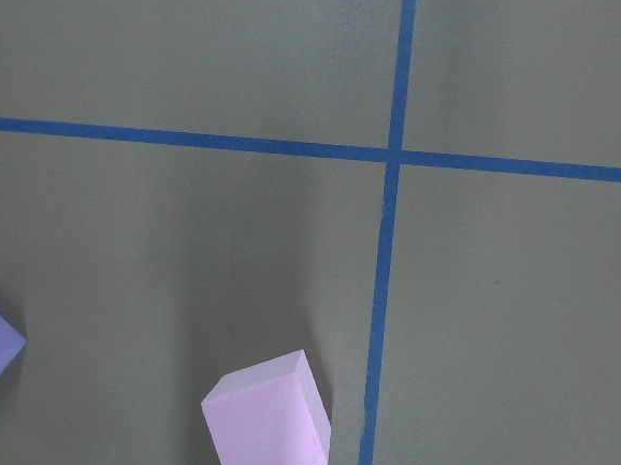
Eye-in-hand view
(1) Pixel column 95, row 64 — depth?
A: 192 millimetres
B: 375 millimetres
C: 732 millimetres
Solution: B
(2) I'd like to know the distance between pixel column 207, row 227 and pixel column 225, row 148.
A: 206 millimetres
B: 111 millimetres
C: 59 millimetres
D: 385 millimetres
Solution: C
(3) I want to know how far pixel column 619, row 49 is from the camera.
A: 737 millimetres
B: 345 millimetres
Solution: B
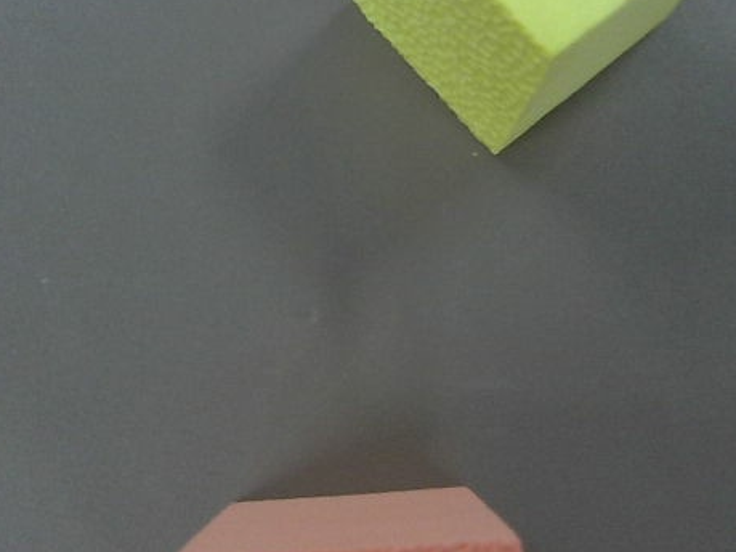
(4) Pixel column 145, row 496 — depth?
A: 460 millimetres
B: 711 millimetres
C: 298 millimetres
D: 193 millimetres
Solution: D
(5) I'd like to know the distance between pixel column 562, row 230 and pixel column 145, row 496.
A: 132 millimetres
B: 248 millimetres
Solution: A
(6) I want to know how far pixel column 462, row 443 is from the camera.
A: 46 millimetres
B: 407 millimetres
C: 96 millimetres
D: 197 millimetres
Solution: D
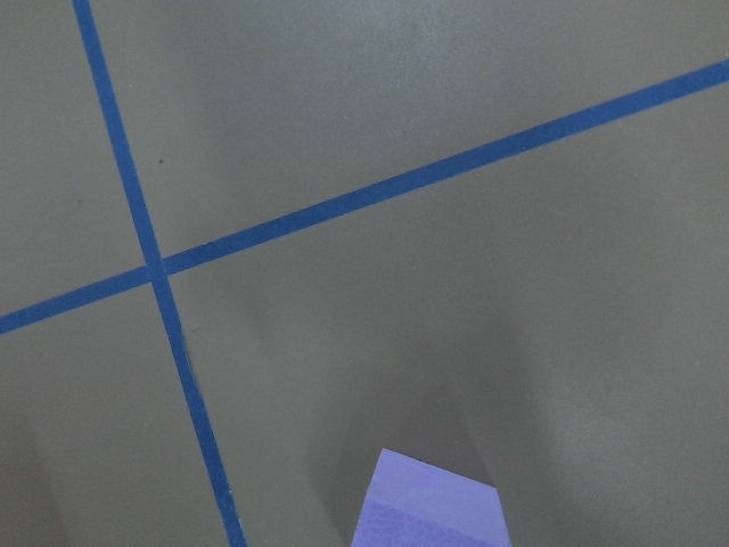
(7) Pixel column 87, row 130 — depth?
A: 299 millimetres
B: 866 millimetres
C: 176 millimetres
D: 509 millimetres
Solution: A
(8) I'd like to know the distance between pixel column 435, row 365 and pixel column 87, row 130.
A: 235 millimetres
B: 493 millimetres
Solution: A
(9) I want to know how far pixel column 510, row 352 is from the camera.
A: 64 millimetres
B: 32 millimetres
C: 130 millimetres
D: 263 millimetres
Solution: D
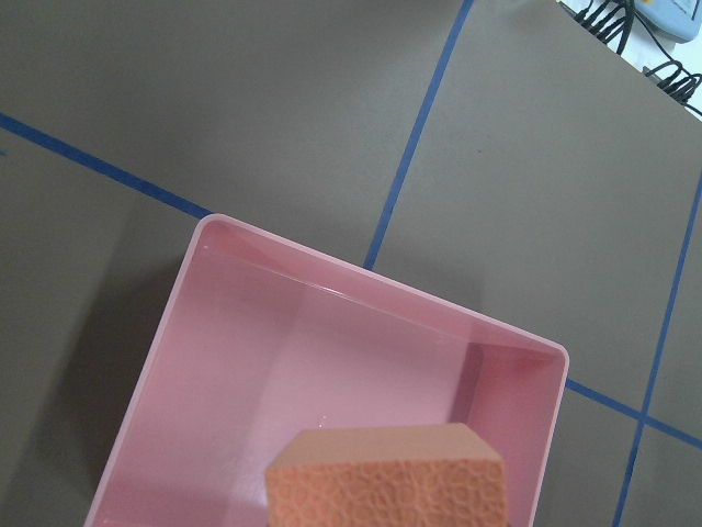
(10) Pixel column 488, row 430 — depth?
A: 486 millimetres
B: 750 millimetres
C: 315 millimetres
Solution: A
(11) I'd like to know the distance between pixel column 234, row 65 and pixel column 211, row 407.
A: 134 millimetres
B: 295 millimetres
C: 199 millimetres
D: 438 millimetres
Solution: B
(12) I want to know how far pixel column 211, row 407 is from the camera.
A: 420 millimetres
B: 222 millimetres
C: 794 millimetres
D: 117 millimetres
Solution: A
